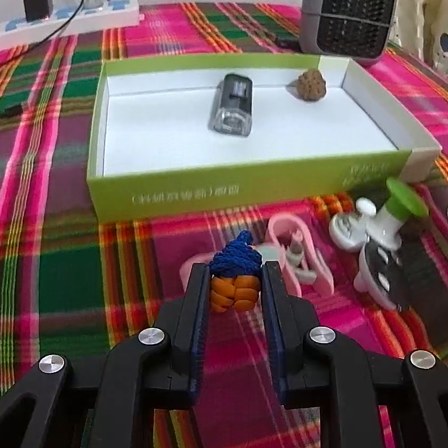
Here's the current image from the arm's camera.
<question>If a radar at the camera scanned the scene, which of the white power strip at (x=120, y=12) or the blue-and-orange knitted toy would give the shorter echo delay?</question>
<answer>the blue-and-orange knitted toy</answer>
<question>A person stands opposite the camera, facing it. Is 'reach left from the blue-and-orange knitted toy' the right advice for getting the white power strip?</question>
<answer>no</answer>
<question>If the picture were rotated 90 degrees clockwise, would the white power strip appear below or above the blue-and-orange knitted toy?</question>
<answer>above</answer>
